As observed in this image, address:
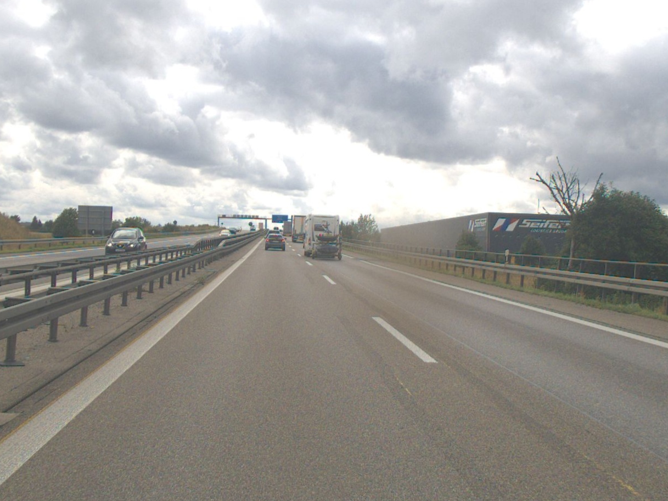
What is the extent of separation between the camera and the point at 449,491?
17.6 ft

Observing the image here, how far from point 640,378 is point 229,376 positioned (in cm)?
453

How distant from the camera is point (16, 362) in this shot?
1008 centimetres

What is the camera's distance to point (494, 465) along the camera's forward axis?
6.02 meters

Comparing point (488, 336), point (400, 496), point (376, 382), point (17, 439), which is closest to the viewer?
point (400, 496)

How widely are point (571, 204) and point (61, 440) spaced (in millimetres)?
31657

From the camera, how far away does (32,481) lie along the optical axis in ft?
17.7

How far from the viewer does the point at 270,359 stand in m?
10.9

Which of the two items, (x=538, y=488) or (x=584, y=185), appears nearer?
(x=538, y=488)

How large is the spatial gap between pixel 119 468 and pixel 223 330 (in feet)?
27.6

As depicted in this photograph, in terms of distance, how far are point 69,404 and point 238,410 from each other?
5.01 feet

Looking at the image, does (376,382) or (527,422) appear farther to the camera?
(376,382)

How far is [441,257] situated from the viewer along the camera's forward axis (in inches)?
1893

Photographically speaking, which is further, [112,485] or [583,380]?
[583,380]

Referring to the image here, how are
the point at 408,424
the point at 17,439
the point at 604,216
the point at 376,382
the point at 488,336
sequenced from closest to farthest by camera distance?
the point at 17,439
the point at 408,424
the point at 376,382
the point at 488,336
the point at 604,216

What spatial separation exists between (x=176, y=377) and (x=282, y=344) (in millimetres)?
3085

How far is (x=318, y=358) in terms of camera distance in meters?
11.0

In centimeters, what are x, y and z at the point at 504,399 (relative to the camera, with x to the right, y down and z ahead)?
(163, 136, 859)

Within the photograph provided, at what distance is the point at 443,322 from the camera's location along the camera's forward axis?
16.1 metres

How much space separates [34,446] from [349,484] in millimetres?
2400

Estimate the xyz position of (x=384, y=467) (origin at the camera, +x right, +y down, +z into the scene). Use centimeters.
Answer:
(33, 136, 589)

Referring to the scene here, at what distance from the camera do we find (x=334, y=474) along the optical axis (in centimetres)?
572

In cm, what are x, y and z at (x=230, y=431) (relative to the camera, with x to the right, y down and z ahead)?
(-81, 134, 694)
